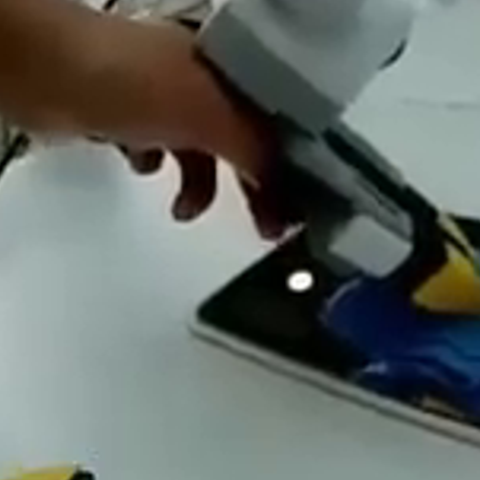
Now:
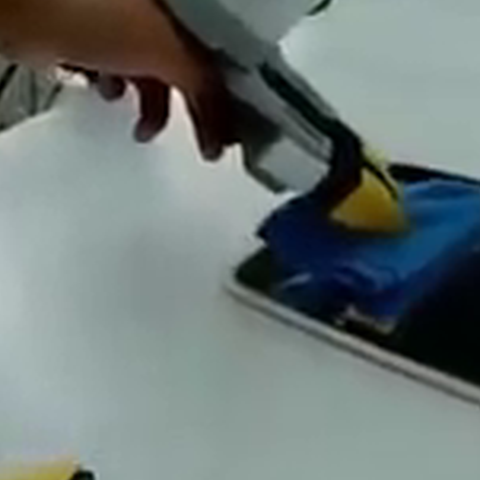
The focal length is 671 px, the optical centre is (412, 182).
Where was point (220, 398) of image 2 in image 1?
[200, 437]
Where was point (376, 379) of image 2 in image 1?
[350, 412]
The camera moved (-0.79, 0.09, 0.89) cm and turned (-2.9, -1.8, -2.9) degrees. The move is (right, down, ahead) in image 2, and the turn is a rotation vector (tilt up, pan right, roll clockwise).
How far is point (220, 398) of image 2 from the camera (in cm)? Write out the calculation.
Same point in image 1: (200, 437)
Lens distortion: too large to triangulate
Depth ≈ 28.8 cm
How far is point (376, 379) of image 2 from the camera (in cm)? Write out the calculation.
Same point in image 1: (350, 412)
Lens distortion: too large to triangulate
Depth ≈ 29.2 cm
